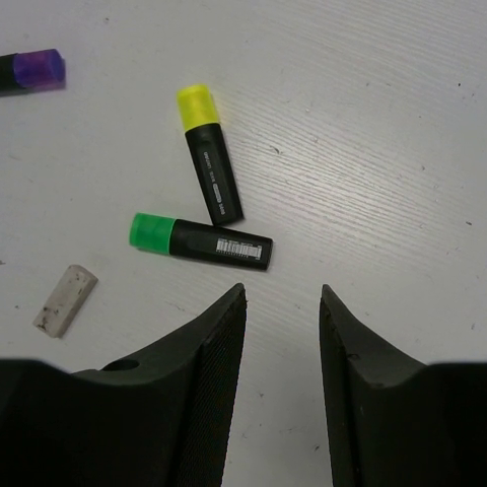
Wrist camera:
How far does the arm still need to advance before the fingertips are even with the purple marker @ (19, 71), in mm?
Around 218 millimeters forward.

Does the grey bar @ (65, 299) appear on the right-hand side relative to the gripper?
No

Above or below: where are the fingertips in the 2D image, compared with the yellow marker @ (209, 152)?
In the 2D image, the fingertips are below the yellow marker @ (209, 152).

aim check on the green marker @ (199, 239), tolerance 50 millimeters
No

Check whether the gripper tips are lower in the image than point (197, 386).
No.

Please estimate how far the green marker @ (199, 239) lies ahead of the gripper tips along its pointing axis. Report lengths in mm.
Around 106 millimeters forward.

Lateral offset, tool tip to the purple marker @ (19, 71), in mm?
213 millimeters to the left to line up with the purple marker @ (19, 71).

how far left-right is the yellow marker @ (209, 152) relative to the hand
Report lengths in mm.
For the yellow marker @ (209, 152): 60 millimeters to the left.

